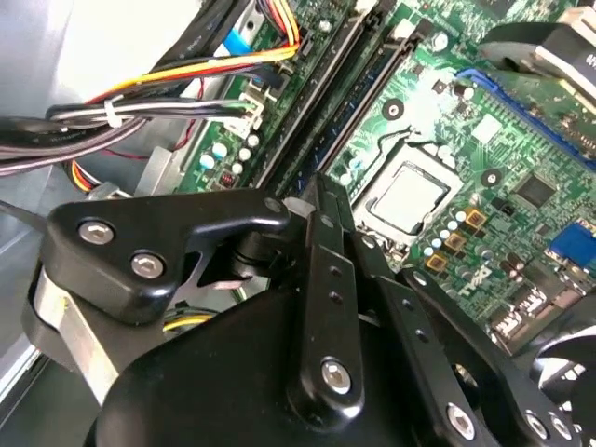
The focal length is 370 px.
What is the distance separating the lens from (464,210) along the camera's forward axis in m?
0.226

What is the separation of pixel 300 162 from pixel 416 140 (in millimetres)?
67

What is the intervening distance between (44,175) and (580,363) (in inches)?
10.95

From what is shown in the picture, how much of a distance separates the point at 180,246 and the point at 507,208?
20.6cm

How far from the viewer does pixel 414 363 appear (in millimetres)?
76

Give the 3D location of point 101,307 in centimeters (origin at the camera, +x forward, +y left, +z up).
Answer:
(7.2, 3.8, -1.7)

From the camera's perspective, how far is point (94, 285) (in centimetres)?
7.0

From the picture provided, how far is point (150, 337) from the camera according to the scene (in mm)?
72

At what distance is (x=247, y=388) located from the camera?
0.206 ft

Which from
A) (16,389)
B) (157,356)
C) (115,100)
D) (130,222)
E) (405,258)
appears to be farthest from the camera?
(405,258)

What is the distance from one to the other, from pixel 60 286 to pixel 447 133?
0.647 ft

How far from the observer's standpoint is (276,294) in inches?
3.46

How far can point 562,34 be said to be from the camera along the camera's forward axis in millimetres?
123

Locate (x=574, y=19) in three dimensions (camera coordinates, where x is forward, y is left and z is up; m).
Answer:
(0.170, -0.129, 0.094)

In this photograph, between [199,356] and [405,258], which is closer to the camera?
[199,356]

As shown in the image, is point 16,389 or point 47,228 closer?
point 47,228

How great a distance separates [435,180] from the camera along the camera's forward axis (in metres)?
0.214

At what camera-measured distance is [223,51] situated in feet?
0.497

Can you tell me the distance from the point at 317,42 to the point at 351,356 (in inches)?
6.26

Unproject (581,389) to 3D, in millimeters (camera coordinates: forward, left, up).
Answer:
(178, -139, -83)

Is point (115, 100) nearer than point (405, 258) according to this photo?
Yes

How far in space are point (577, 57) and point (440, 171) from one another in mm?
92

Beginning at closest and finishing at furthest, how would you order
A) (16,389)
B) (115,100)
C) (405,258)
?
(115,100) < (16,389) < (405,258)
